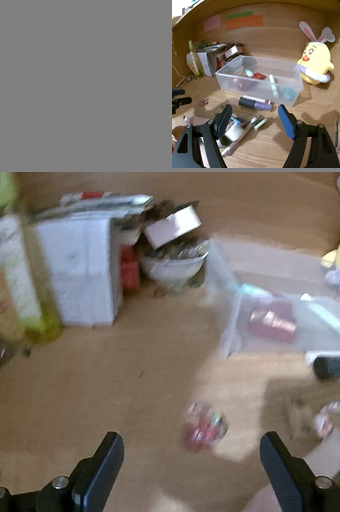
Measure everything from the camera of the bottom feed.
| the pink wrapper at (204, 426) aperture needed | 35 mm. |
| the pink wrapper at (204, 426) range from camera | 189 mm. |
